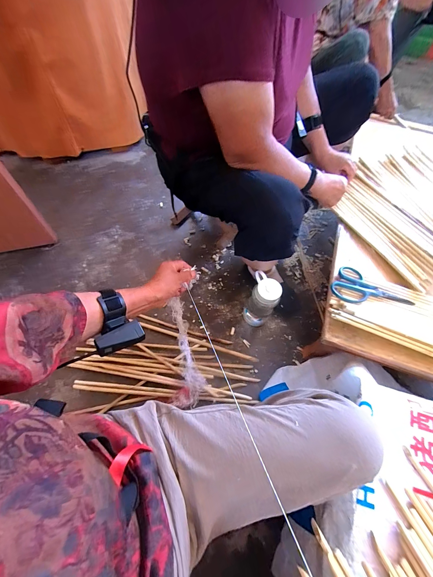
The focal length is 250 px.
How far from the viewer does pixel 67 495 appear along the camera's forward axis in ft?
0.57

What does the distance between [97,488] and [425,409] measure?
498mm

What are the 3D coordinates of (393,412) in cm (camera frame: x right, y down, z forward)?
(29.2, 20.5, 41.0)

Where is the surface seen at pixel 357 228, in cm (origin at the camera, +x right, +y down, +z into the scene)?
(37.1, -15.7, 65.3)

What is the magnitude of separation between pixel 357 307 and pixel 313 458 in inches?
14.03

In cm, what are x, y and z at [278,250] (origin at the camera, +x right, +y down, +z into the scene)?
(12.4, -7.5, 49.8)

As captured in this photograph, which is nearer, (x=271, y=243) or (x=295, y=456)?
(x=295, y=456)

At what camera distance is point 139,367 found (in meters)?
0.69

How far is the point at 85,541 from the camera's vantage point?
168 millimetres

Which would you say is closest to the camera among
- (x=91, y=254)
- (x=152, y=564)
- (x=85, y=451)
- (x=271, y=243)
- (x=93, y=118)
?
(x=85, y=451)

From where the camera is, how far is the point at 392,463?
373 millimetres

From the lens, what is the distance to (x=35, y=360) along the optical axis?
0.842 feet

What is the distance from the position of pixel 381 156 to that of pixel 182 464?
0.96 metres

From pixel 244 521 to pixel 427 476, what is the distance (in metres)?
0.28

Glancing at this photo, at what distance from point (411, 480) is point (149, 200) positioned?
3.540 feet

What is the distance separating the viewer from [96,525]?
181 mm

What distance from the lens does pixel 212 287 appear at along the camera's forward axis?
2.759 ft

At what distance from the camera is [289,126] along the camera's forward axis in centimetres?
60.0

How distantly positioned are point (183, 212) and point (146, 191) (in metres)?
0.22

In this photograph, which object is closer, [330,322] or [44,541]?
[44,541]

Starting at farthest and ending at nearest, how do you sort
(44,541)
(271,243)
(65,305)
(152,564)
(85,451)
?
1. (271,243)
2. (65,305)
3. (152,564)
4. (85,451)
5. (44,541)

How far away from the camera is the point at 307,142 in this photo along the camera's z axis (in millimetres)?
684

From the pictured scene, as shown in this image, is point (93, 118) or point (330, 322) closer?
point (330, 322)
